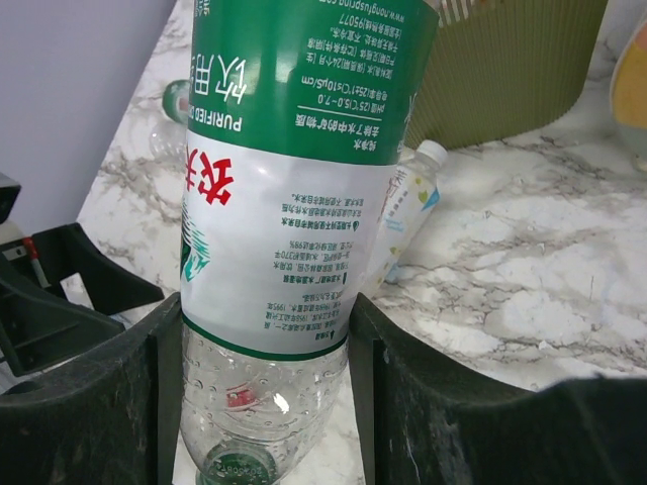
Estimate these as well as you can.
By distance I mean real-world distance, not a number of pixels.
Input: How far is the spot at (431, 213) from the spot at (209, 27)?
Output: Roughly 40.7 centimeters
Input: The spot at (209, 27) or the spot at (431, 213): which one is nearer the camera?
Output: The spot at (209, 27)
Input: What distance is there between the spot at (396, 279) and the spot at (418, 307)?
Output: Roughly 3.7 centimeters
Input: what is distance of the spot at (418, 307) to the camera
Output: Roughly 45.4 centimeters
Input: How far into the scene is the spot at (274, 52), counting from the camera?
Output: Roughly 8.8 centimeters
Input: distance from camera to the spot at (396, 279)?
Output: Roughly 47.2 centimeters
